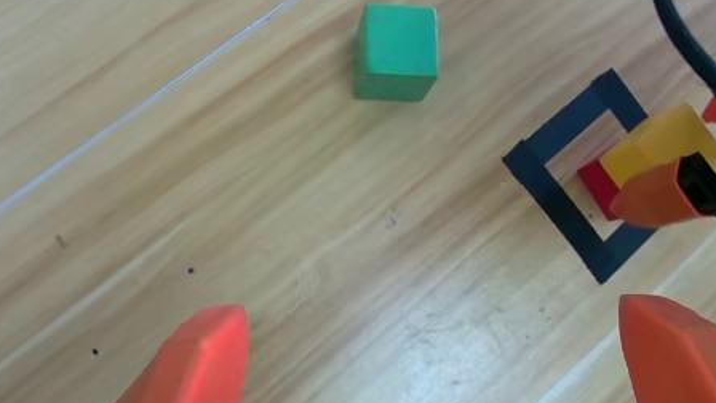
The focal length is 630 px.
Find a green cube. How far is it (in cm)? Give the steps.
Position in the image: (395, 45)
Endpoints: (396, 99), (399, 5)
Size in pixels = √((399 − 396)² + (99 − 5)²) = 94 px
Actual size ≈ 5.1 cm
Distance = focal length × actual size ÷ size in pixels = 630 × 5.1 ÷ 94 = 34.2 cm
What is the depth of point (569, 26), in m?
0.410
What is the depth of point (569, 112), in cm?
40.6
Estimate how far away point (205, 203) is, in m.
0.358
